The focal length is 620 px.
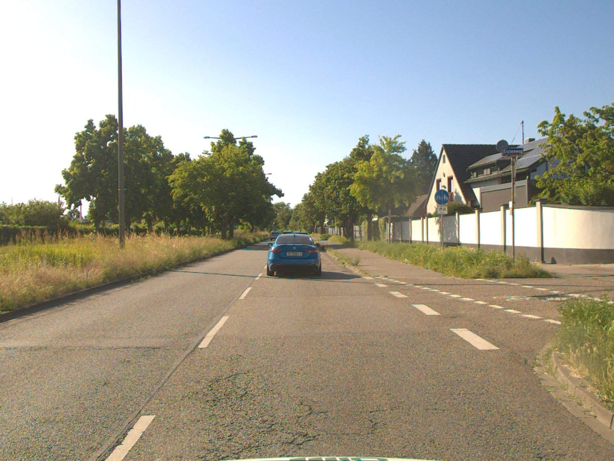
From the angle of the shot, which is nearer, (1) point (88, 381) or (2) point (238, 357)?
(1) point (88, 381)

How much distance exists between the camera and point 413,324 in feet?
30.9

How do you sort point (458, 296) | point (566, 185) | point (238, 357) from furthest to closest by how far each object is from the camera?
1. point (566, 185)
2. point (458, 296)
3. point (238, 357)

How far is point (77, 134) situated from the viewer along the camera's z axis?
72105 mm

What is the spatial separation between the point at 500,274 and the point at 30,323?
41.4ft

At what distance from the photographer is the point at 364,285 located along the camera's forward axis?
17209 mm

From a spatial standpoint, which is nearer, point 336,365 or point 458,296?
point 336,365

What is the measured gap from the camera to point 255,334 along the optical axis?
905cm

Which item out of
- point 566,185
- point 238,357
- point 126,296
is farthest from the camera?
point 566,185

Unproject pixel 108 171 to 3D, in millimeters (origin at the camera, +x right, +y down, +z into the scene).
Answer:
(-23649, -6619, 73655)

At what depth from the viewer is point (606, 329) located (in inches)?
252

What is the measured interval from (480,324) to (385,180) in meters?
30.0

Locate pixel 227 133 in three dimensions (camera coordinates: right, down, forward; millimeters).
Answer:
(-8890, -10341, 69251)

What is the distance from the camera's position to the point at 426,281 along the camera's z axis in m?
17.6

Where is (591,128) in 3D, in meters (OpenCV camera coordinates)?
(10.50, -3.57, 22.83)

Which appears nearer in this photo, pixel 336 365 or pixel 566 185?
pixel 336 365

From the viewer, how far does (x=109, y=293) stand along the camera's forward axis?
15239 millimetres

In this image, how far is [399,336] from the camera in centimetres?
862

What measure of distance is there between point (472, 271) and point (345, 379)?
13192 mm

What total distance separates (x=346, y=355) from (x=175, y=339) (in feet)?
8.63

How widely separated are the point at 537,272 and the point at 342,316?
353 inches

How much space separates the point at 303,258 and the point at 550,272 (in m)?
7.57

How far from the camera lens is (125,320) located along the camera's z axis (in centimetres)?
1054
